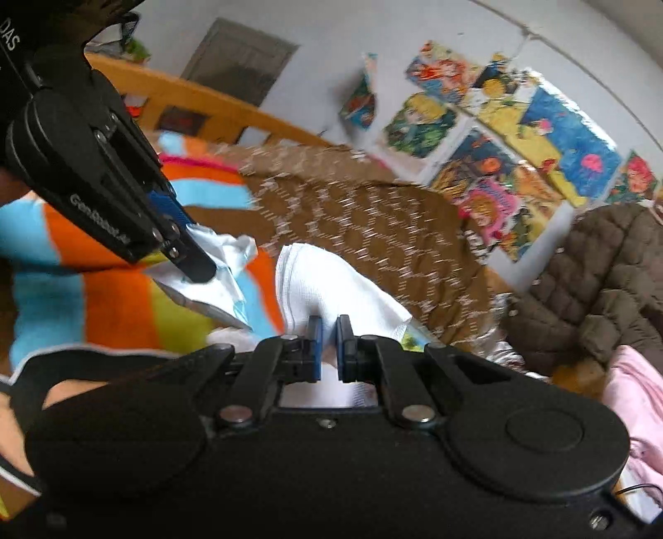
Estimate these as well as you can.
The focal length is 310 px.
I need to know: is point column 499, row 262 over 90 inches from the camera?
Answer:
No
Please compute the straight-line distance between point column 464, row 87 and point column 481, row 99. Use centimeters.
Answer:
9.8 centimeters
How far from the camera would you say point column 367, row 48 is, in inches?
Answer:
53.0 inches
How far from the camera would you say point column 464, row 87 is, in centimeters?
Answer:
117.7 centimeters
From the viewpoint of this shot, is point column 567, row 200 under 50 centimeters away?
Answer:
No
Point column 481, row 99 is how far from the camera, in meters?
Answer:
1.153 meters
